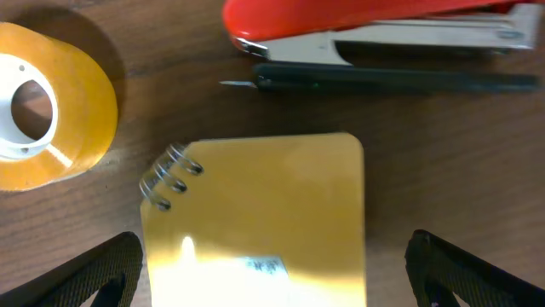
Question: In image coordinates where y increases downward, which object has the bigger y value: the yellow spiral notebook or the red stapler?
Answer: the yellow spiral notebook

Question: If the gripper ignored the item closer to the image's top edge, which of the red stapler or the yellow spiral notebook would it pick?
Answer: the yellow spiral notebook

